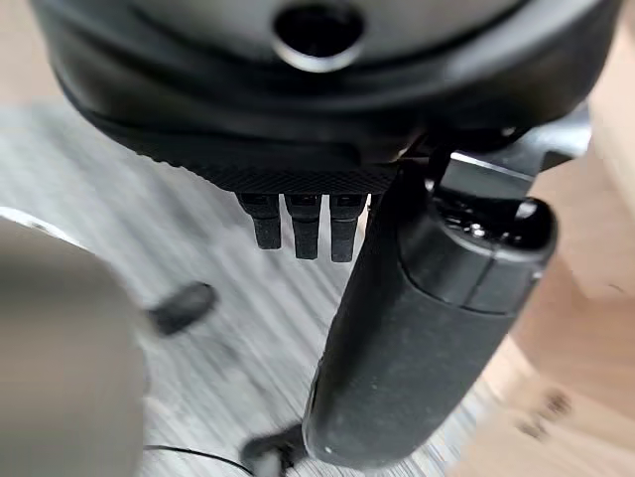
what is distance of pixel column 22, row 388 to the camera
0.118 metres
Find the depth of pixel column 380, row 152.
0.061 metres
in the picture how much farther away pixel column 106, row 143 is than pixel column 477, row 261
0.455 metres
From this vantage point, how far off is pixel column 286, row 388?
0.555 metres
